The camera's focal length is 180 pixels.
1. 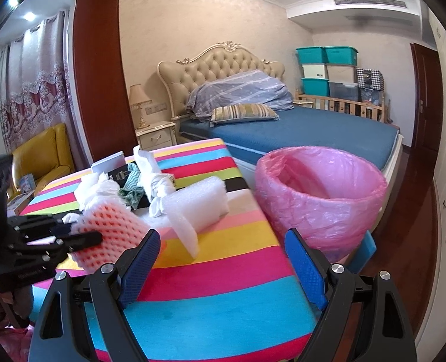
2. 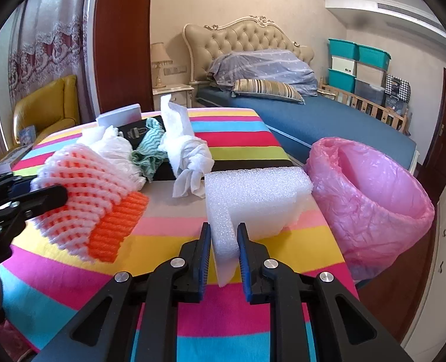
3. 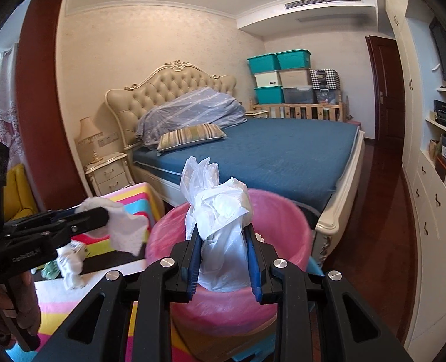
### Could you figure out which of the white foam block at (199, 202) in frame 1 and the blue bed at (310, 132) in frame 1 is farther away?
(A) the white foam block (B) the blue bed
(B)

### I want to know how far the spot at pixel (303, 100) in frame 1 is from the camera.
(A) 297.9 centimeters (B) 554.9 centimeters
(A)

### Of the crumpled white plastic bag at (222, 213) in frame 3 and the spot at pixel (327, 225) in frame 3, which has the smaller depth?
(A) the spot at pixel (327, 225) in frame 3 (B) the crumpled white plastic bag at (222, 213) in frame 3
(B)

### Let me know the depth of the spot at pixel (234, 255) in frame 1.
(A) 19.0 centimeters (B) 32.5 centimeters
(A)

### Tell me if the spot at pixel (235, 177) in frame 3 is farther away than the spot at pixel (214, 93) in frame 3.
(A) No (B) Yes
(A)

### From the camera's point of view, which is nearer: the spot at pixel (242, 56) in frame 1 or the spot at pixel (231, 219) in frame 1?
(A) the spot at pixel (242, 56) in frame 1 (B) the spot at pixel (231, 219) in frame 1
(B)

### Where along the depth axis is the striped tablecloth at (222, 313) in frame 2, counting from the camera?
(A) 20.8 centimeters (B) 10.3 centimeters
(B)

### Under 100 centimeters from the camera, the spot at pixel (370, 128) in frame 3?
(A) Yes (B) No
(B)

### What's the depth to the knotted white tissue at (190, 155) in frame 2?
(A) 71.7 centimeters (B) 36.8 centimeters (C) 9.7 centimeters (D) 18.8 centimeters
(D)

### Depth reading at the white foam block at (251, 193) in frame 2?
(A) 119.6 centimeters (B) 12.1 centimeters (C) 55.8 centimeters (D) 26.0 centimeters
(B)

